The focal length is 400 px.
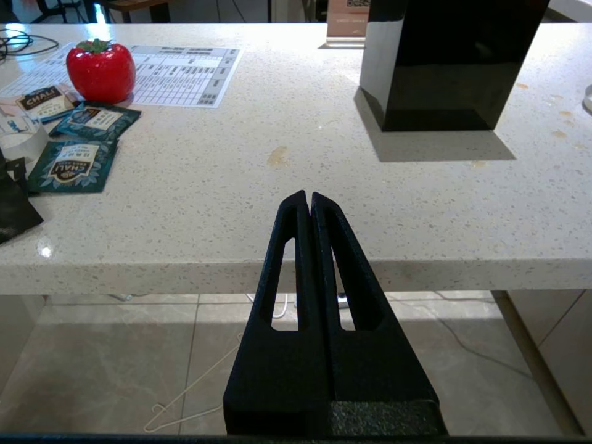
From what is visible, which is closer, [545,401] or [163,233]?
[163,233]

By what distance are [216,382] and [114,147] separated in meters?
0.834

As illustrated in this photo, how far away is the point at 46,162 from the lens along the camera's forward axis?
0.359m

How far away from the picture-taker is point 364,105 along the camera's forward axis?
502 mm

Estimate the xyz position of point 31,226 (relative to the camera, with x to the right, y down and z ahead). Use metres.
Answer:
(-0.203, 0.003, 0.297)

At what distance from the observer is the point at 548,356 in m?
1.098

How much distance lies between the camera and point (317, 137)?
0.437m

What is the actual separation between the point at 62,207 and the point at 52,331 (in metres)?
1.030

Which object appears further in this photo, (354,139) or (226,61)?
(226,61)

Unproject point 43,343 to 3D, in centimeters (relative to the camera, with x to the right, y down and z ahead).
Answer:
(-73.2, 35.1, 111.9)

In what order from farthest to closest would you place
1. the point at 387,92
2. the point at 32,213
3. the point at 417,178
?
the point at 387,92 > the point at 417,178 > the point at 32,213

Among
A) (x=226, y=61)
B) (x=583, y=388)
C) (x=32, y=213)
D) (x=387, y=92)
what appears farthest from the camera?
(x=583, y=388)

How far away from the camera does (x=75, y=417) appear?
0.986 m

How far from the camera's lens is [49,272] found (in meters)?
0.281

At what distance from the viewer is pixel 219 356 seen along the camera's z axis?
1.104m

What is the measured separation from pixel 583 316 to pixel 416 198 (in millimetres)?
856

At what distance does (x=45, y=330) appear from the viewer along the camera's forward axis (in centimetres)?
114.5

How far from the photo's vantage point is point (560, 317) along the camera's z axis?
3.406 ft

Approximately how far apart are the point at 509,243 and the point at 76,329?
1.197 meters

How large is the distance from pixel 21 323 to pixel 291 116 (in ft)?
3.524

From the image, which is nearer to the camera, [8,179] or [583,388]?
[8,179]

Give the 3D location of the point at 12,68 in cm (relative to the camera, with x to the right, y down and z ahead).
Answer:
(-39.0, -21.1, 53.4)

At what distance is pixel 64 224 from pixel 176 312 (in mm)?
939
